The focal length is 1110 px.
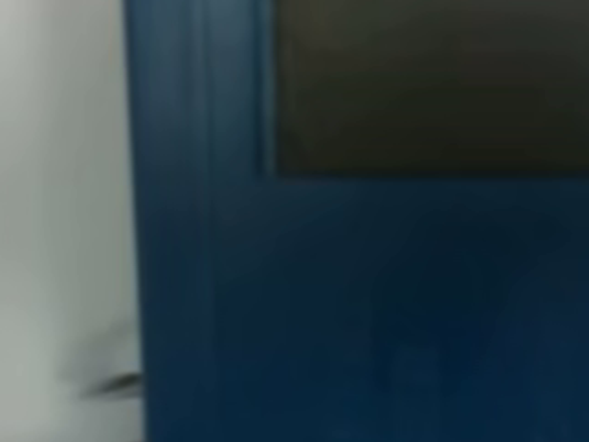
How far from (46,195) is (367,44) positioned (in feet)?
0.17

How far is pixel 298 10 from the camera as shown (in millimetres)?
89

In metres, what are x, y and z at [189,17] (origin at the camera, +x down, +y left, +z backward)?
(-0.016, 0.008, -0.090)

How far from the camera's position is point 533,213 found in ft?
0.30

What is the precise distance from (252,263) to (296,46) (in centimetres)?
1.8

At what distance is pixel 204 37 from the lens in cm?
9.0

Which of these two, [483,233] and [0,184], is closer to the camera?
[483,233]

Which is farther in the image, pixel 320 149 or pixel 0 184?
pixel 0 184

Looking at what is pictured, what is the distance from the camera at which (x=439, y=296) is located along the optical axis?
92mm

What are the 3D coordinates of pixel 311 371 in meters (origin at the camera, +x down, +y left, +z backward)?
(0.013, -0.001, -0.094)

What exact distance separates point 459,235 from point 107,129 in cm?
4.9

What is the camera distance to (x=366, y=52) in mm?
89

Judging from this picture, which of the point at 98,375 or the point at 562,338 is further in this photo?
the point at 98,375

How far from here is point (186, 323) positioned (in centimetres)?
9.4

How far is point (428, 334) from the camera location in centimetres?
9.3

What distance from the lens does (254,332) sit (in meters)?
0.09

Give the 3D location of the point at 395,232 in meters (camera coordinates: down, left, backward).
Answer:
(0.001, -0.008, -0.091)

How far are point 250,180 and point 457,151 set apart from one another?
0.056 feet

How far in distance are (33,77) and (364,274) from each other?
0.05 metres

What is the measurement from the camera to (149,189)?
0.09 metres
